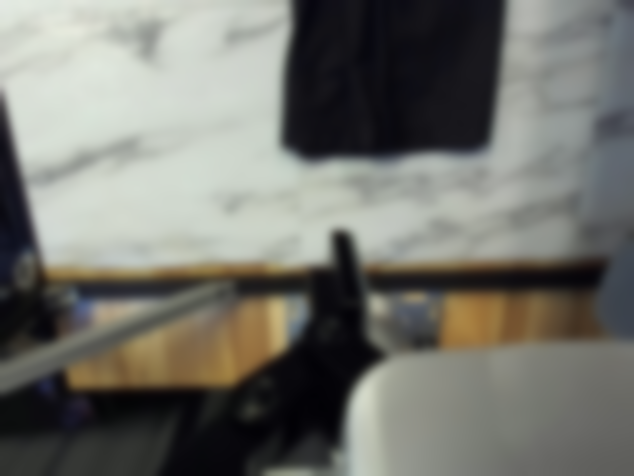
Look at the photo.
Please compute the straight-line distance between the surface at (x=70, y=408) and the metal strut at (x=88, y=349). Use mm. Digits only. 509
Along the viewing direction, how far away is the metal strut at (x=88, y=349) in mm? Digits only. 430
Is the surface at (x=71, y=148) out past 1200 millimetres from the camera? no
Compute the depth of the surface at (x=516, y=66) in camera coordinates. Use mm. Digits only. 478
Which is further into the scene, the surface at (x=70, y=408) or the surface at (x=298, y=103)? surface at (x=70, y=408)
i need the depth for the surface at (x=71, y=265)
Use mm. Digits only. 532
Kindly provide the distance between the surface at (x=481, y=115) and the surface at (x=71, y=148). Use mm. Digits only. 431
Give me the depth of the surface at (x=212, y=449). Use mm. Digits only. 86
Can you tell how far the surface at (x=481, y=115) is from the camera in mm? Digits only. 478
